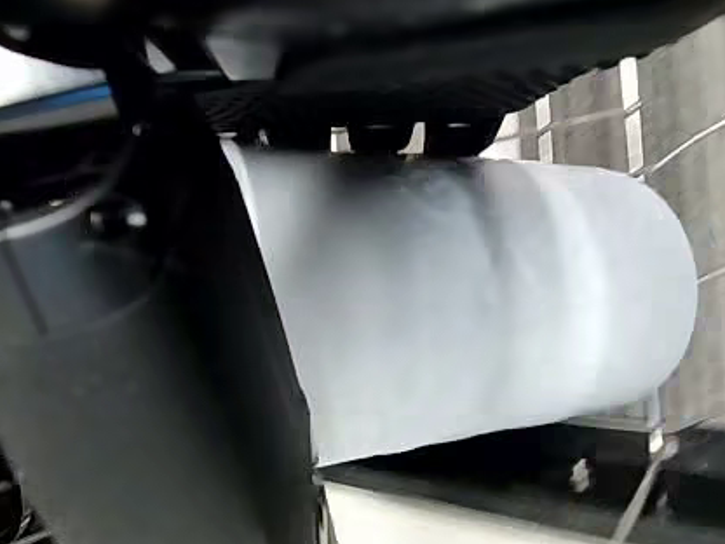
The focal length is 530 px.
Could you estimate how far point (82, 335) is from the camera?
0.157 ft

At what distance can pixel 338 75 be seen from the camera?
61 millimetres

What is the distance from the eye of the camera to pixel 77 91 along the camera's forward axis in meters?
0.05

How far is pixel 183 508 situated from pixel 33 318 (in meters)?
0.03

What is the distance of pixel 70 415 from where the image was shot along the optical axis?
5.2cm

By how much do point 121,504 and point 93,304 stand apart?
0.03 m

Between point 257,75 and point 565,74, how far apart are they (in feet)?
0.13

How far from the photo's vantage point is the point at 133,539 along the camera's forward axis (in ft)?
0.21

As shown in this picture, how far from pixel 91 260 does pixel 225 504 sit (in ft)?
0.12

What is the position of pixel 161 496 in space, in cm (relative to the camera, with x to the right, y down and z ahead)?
(-2.4, 2.6, 6.0)

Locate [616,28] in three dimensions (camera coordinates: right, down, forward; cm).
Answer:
(2.5, -2.5, 5.5)

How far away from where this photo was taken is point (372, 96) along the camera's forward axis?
7.9 cm

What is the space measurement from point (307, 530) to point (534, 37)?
7.1cm

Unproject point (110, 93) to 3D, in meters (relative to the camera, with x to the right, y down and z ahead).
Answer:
(-0.025, -0.018, 0.052)

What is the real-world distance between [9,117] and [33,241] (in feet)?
0.05

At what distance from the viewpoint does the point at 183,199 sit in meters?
0.05

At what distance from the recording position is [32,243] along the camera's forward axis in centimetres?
4.3

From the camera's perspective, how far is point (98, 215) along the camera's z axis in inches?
1.76
